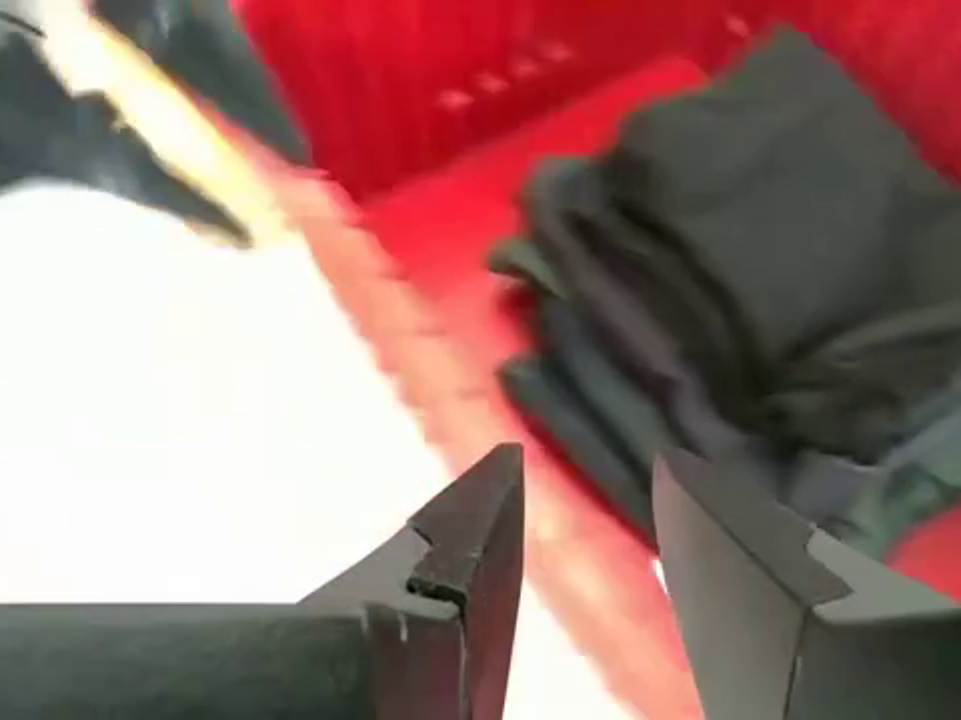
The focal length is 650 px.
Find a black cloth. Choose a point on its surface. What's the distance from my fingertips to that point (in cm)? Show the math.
Where the fingertips would meet: at (586, 474), depth ≈ 10.9 cm
Black cloth: at (793, 279), depth ≈ 33.6 cm
Forward = object depth − fingertip depth = 33.6 − 10.9 = 22.7 cm
Right of the fingertips ≈ 12.9 cm
Down from the fingertips ≈ -6.2 cm
Distance = √(forward² + right² + down²) = √(22.7² + 12.9² + (-6.2)²) = 26.8 cm
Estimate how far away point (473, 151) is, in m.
0.55
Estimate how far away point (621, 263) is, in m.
0.38
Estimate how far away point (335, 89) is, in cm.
43.4
